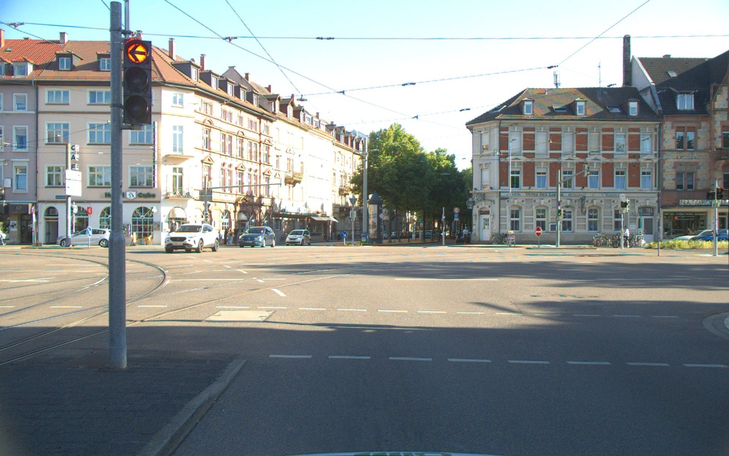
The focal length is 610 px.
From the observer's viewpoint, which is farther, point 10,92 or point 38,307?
point 10,92

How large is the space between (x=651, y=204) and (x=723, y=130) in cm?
945

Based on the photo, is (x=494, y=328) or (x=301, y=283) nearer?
(x=494, y=328)

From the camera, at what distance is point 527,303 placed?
12.0m

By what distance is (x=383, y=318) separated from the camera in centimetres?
993

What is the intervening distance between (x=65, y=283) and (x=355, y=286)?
7145 mm

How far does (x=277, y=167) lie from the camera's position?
78.4m

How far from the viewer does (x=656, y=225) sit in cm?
5819

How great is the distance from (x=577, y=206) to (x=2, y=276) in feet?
167

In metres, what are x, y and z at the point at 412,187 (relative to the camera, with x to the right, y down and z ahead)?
(4.71, -3.93, 68.34)

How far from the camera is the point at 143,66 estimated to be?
612cm

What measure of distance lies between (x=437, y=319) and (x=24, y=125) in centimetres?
5849

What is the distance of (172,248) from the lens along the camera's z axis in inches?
1244

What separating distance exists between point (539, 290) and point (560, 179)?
152ft

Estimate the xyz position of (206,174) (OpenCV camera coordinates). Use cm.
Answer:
(-1650, -471, 6164)

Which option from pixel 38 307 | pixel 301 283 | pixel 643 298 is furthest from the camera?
pixel 301 283

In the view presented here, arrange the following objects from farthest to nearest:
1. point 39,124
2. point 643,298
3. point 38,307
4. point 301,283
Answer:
point 39,124 > point 301,283 > point 643,298 > point 38,307

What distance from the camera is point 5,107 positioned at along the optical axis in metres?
56.9

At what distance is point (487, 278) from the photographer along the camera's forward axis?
56.7 ft

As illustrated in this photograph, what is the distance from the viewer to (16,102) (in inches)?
2242

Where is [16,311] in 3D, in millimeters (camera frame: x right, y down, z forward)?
(-5949, 1388, 10301)

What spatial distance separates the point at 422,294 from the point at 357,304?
2.29 metres

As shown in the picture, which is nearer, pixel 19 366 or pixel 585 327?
pixel 19 366
